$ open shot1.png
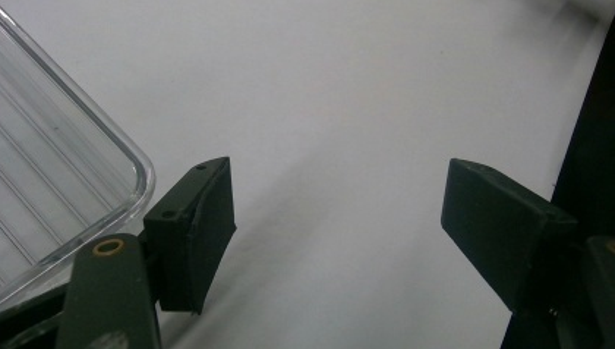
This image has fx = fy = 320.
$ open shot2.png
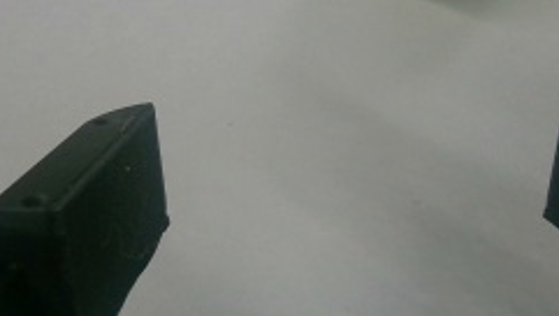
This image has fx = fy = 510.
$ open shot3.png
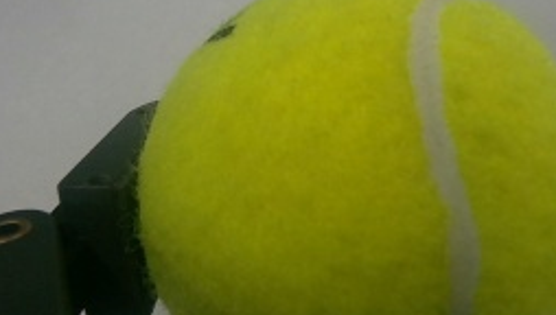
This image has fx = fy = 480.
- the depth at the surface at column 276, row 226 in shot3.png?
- 5.5cm
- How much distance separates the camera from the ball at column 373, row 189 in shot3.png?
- 5.4cm
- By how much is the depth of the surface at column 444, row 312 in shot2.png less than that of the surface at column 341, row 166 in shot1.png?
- 3.8cm
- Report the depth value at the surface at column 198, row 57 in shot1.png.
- 18.3cm
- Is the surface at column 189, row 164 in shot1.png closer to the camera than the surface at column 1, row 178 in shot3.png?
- yep
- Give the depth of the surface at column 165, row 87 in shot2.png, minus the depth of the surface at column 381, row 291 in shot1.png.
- 4.8cm
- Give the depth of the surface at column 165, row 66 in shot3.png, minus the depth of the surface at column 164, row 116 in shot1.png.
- 3.8cm
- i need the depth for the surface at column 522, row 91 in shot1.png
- 24.7cm
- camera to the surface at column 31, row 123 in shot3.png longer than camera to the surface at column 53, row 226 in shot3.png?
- yep
